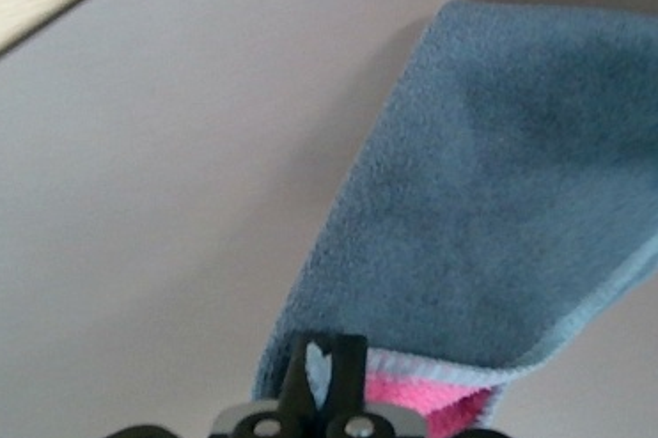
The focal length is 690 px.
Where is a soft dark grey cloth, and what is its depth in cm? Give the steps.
Location: (550, 140)
Opposite edges: (513, 377), (534, 5)
Size in pixels = √((534 - 513)² + (377 - 5)²) = 373 px
True size ≈ 11.9 cm
Depth = focal length · true size / size in pixels = 690 · 11.9 / 373 = 22.0 cm
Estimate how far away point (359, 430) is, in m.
0.12
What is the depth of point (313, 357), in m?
0.14
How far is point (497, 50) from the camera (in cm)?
23.0
